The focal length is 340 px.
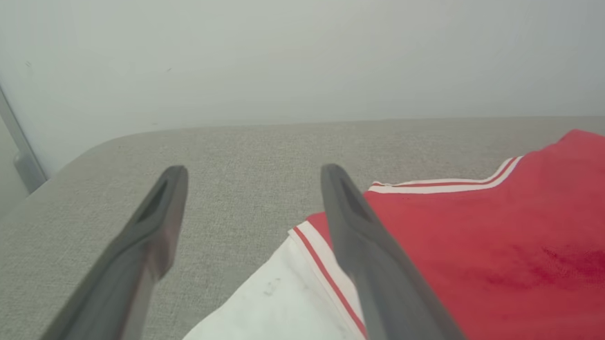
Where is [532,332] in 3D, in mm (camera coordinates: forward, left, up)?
(196, -125, -88)

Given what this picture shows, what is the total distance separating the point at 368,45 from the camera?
1.848ft

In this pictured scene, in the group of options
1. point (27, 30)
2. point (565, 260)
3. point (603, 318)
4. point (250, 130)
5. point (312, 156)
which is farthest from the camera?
point (27, 30)

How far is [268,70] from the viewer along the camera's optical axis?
0.59 metres

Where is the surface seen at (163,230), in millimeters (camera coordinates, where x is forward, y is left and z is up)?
(86, 36, -16)

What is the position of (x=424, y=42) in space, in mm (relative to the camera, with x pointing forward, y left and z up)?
(557, -198, 207)

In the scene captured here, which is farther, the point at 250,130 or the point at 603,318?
the point at 250,130

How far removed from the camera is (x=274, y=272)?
241 millimetres

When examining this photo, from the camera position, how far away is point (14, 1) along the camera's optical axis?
543 mm

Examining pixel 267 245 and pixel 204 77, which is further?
pixel 204 77

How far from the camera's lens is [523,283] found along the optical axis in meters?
0.22

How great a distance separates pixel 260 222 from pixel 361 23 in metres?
0.40

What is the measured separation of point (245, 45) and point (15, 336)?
0.50 metres

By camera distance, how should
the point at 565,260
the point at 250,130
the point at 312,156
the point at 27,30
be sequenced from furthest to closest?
1. the point at 27,30
2. the point at 250,130
3. the point at 312,156
4. the point at 565,260

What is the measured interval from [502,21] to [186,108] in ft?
1.84

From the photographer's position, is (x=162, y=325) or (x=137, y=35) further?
(x=137, y=35)

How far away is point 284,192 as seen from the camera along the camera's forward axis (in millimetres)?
323

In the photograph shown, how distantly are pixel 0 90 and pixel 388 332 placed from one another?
0.90m

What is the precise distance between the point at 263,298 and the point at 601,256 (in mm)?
213

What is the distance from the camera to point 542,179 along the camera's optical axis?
0.931 feet

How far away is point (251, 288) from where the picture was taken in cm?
23.5

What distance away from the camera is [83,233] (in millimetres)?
296

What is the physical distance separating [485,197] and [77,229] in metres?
0.36
